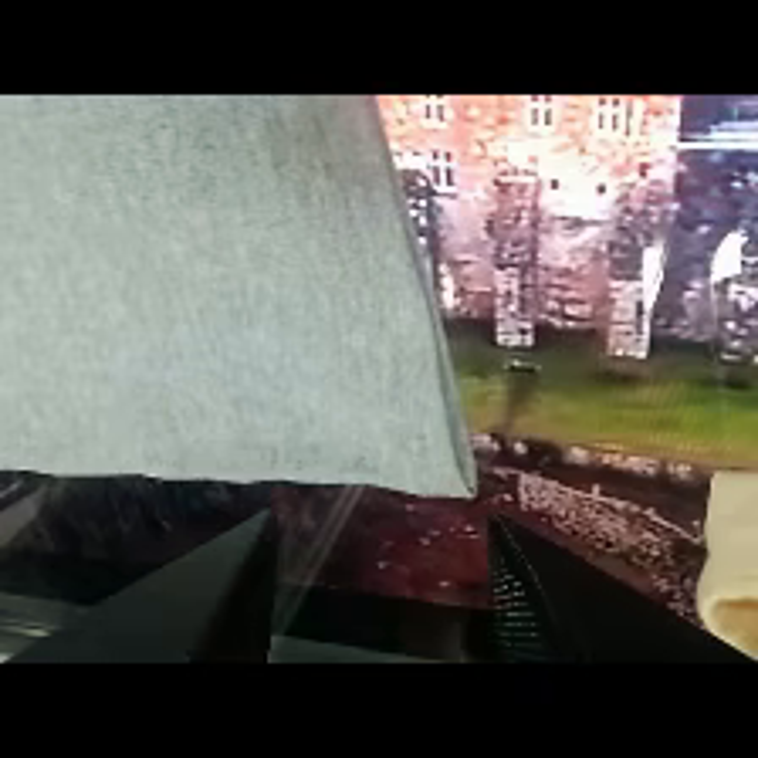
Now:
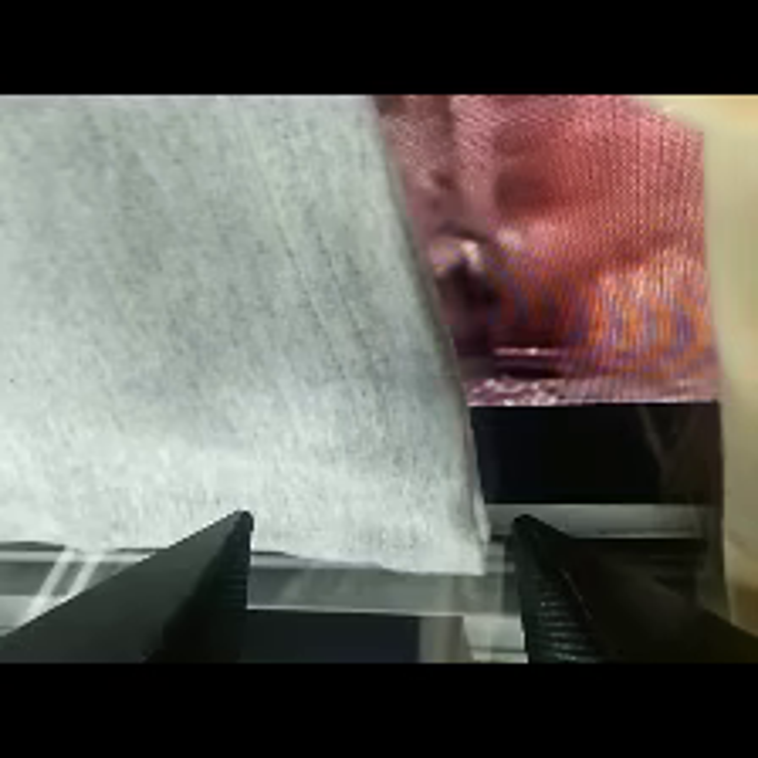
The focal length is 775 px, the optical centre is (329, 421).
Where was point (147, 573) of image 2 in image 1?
on the gripper
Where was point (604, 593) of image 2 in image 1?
on the gripper
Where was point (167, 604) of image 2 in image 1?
on the gripper
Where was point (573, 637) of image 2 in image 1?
on the gripper
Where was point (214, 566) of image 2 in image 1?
on the gripper
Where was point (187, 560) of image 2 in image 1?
on the gripper
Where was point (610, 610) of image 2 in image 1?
on the gripper
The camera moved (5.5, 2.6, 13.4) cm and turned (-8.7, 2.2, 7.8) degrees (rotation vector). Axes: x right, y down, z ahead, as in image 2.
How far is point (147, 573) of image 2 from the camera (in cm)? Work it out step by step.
Same point in image 1: it moves with the camera, so can't triangulate
Depth ~ 13.0 cm
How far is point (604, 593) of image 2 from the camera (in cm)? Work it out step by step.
Same point in image 1: it moves with the camera, so can't triangulate
Depth ~ 12.4 cm
